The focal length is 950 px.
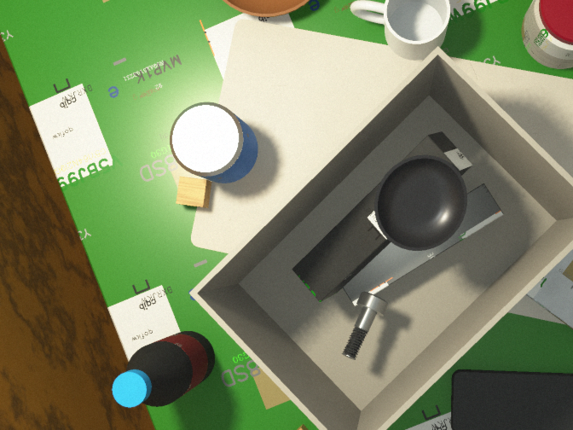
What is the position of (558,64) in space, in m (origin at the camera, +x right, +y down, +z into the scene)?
(0.282, -0.156, 0.981)

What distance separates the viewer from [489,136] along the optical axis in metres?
0.919

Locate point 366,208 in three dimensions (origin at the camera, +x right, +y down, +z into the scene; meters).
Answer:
(0.076, -0.006, 0.905)

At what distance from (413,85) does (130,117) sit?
357mm

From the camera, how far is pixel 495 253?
3.305ft

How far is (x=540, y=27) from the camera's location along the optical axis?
2.999 ft

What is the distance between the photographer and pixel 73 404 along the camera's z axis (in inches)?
52.96

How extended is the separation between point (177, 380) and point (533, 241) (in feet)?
1.313

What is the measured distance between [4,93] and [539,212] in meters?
0.966

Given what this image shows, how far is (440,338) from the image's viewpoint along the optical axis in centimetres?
97.7

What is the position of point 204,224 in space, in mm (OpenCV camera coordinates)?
(-90, 11, 1048)

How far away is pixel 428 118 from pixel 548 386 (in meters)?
0.309

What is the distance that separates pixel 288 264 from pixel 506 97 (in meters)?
0.294

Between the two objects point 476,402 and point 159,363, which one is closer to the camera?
point 159,363

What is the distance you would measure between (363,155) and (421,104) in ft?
0.299

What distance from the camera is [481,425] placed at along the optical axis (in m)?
0.999

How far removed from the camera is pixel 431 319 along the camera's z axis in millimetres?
1013

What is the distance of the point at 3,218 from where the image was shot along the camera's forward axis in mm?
1373

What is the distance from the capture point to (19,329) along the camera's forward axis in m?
1.270
